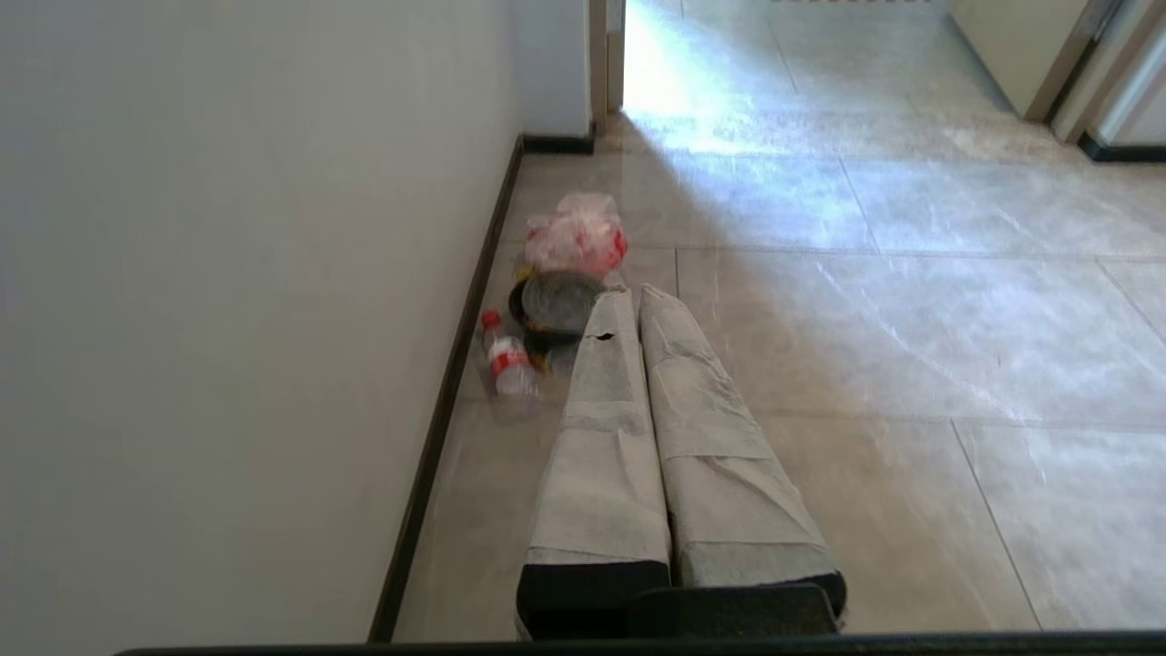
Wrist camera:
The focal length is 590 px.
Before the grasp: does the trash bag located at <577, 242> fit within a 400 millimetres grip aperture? Yes
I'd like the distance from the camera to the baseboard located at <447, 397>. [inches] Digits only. 36.5
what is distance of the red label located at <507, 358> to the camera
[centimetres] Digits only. 93.4
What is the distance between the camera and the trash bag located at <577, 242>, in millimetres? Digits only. 1074
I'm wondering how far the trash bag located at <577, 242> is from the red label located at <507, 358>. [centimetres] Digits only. 27.0
